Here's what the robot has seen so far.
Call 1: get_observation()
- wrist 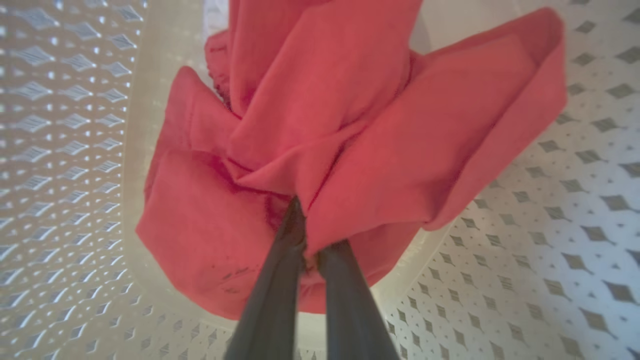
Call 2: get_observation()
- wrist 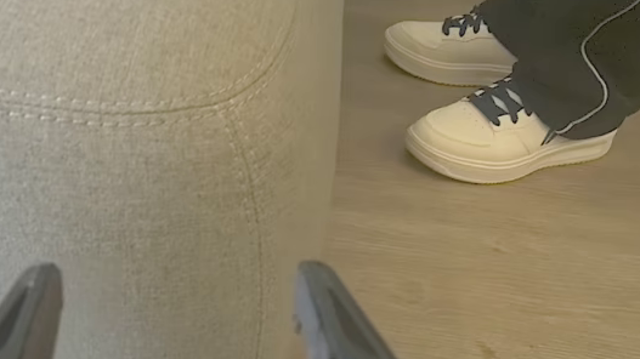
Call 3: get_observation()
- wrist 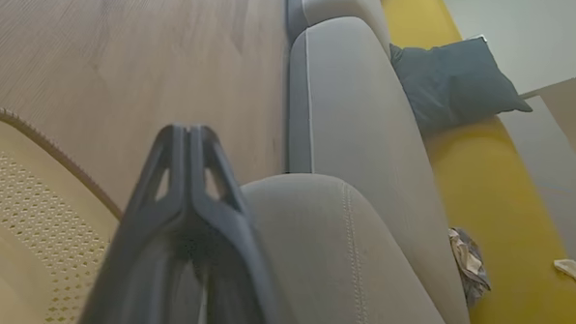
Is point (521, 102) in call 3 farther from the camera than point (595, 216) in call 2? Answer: Yes.
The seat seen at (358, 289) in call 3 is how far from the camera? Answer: ~64.8 centimeters.
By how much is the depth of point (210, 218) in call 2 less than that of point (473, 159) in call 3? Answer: 157.7 centimeters.
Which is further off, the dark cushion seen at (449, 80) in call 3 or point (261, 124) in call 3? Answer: The dark cushion seen at (449, 80) in call 3.
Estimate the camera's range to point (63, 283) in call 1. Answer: ~11.3 centimeters.
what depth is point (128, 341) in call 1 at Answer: ~14.6 centimeters.
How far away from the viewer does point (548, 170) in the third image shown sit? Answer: ~197.3 centimeters.
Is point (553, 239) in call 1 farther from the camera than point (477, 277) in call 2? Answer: No.
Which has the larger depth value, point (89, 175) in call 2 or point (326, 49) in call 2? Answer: Point (326, 49) in call 2.
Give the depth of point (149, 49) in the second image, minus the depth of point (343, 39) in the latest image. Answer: -143.0 centimeters.
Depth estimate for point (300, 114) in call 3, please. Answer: ~153.3 centimeters.
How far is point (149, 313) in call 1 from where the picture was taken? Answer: ~16.1 centimeters.
